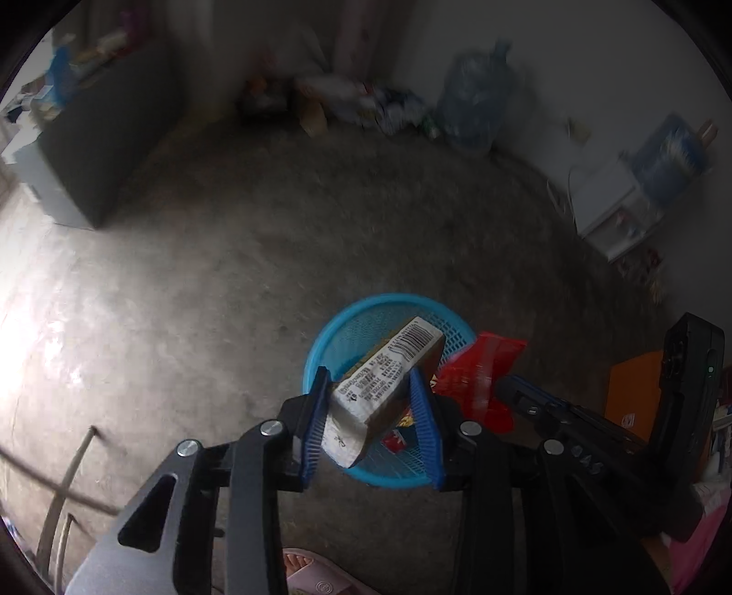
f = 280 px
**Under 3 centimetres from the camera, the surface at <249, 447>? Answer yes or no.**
no

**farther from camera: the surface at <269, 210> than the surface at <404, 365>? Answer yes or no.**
yes

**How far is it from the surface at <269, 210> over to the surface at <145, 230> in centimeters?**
31.9 centimetres

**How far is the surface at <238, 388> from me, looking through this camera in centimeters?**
43.3 centimetres

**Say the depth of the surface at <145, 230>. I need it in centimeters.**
49.7 centimetres

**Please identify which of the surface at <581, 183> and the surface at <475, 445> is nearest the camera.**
the surface at <475, 445>

